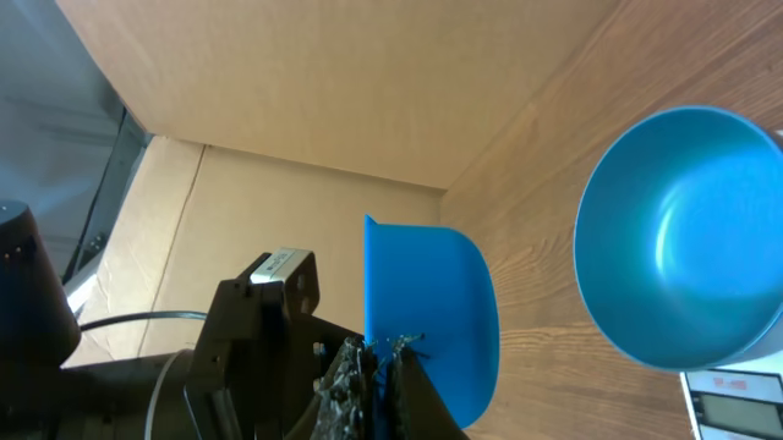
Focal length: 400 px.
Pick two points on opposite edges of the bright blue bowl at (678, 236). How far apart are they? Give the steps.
Actual size: about 16.3 cm
Edges: (678, 108), (678, 369)
Apparent size = 369 - 108 = 261 px
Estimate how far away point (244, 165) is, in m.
0.864
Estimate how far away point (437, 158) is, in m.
0.839
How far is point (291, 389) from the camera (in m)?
0.159
